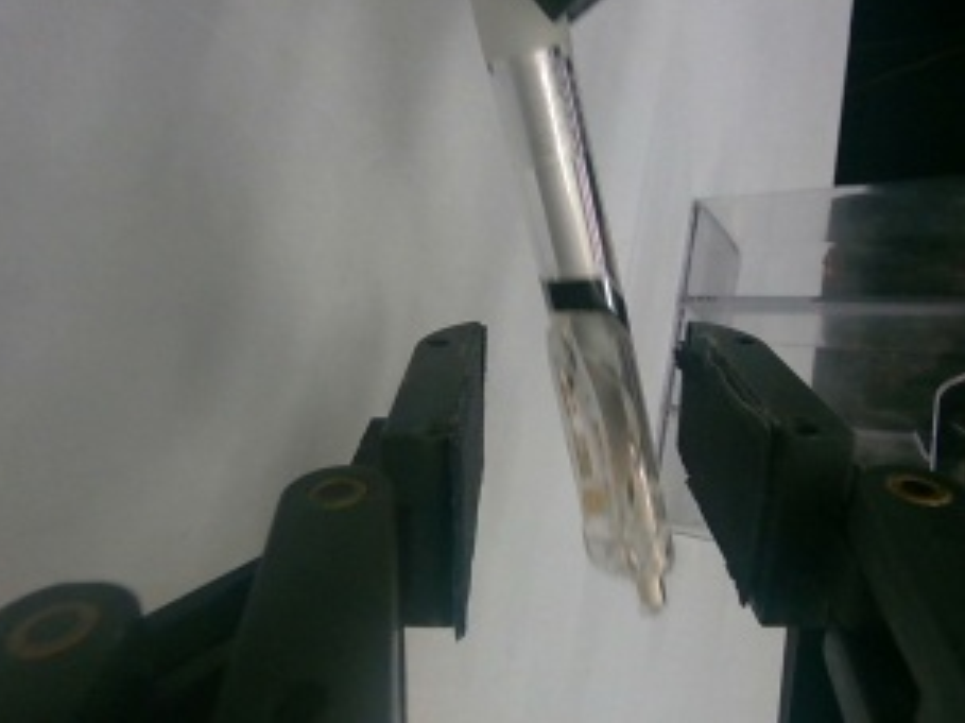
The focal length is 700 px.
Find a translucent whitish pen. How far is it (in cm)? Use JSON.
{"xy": [523, 42], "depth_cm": 8.3}
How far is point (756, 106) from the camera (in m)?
0.329
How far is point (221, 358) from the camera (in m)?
0.110
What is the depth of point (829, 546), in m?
0.075
